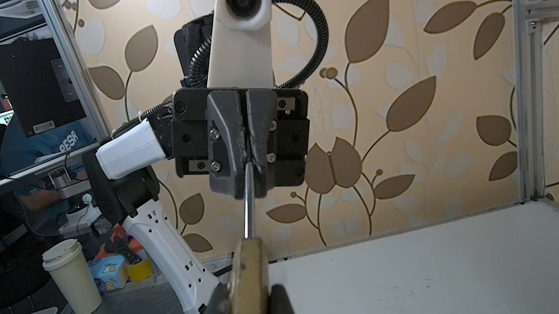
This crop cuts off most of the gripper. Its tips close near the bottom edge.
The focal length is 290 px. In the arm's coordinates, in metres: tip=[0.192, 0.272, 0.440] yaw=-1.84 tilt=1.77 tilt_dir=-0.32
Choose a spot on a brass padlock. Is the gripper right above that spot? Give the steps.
Brass padlock: pixel (249, 282)
Where the gripper would land: (247, 301)
Gap right in the image ≈ 0.003 m
Gap up in the image ≈ -0.003 m
Image right, in the arm's axes = (cos(yaw), sin(yaw)) = (cos(-1.84), sin(-1.84)) = (-0.266, -0.964)
Image up, in the arm's axes = (-sin(yaw), cos(yaw)) = (0.964, -0.266)
Move = gap right · image right + gap up · image up = 0.003 · (-0.266, -0.964) + (-0.003) · (0.964, -0.266) = (-0.004, -0.002) m
Goal = tip + move = (0.192, 0.272) + (-0.004, -0.002) = (0.188, 0.270) m
Distance to move = √((-0.004)² + (-0.002)²) = 0.004 m
Lined up (within 0.02 m)? 0.004 < 0.02, so yes
